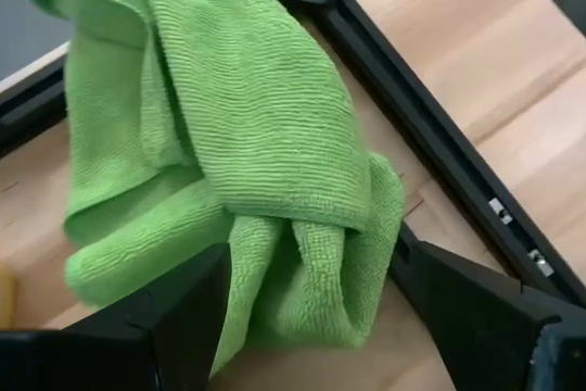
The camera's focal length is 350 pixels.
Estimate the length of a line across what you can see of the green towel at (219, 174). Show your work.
Real span ≈ 17.0 cm
Edges: (71, 189), (382, 158)
Span in the image = √((382 - 71)² + (189 - 158)²) = 313 px
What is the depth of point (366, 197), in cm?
15.0
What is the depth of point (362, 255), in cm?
15.3
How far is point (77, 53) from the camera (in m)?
0.19
